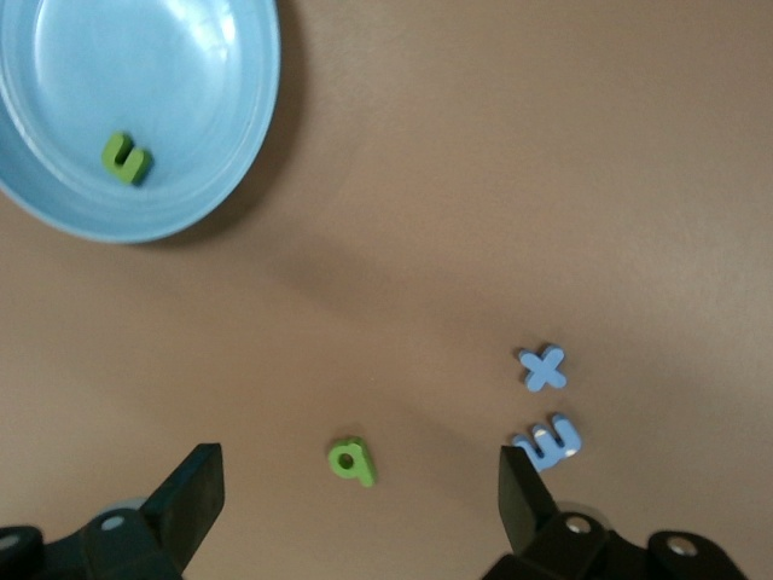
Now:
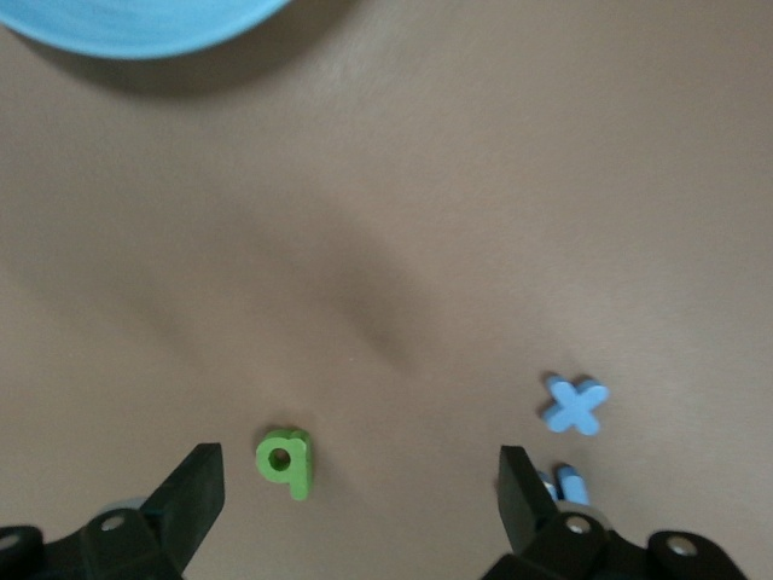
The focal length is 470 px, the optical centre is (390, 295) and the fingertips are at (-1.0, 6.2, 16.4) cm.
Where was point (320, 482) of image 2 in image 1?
[380, 471]
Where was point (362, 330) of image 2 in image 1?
[374, 355]
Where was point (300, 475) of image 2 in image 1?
[363, 469]
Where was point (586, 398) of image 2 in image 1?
[549, 360]
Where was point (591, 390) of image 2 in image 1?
[551, 354]
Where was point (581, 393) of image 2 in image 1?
[544, 358]
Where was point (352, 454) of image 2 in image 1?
[396, 445]
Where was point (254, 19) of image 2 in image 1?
[236, 181]
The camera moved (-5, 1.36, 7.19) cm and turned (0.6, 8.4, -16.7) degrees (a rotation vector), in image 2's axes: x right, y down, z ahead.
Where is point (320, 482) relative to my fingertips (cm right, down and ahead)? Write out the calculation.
In image 1: (380, 471)
Lens distortion: small
Without the rotation = (380, 471) rotated by (-0.6, -8.4, 16.7) degrees = (259, 460)
Shift in x = 259 − 320 = -61 px
Pixels from centre = 259 − 390 = -131 px
Depth = (focal length × move right − pixels from centre × move ahead) ÷ shift = (470 × (-5) − (-131) × 7.19) ÷ (-61) = (-2350 − (-941.89)) ÷ (-61) = -1408.11 ÷ (-61) = 23.1 cm
Right of the camera = (x − centre x) × depth ÷ focal length = (320 − 390) × 23.1 ÷ 470 = -3.4 cm
Down from the camera = (y − centre y) × depth ÷ focal length = (482 − 295) × 23.1 ÷ 470 = 9.2 cm
Offset = (right, down, depth) − fingertips = (-3.4, 9.2, 23.1) − (-1.0, 6.2, 16.4) = (-2.4, 3.0, 6.7) cm
If I closed now, would that point be between the fingertips? no
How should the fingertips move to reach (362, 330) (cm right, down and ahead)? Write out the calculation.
In image 1: (374, 355)
Lens distortion: small
Without the rotation = (374, 355) rotated by (-0.6, -8.4, 16.7) degrees = (287, 344)
Shift in x = 287 − 362 = -75 px
Pixels from centre = 287 − 390 = -103 px
Depth = (focal length × move right − pixels from centre × move ahead) ÷ shift = (470 × (-5) − (-103) × 7.19) ÷ (-75) = (-2350 − (-740.57)) ÷ (-75) = -1609.43 ÷ (-75) = 21.5 cm
Right of the camera = (x − centre x) × depth ÷ focal length = (362 − 390) × 21.5 ÷ 470 = -1.3 cm
Down from the camera = (y − centre y) × depth ÷ focal length = (330 − 295) × 21.5 ÷ 470 = 1.6 cm
Offset = (right, down, depth) − fingertips = (-1.3, 1.6, 21.5) − (-1.0, 6.2, 16.4) = (-0.3, -4.6, 5.1) cm
If I closed now, would that point be between the fingertips? no
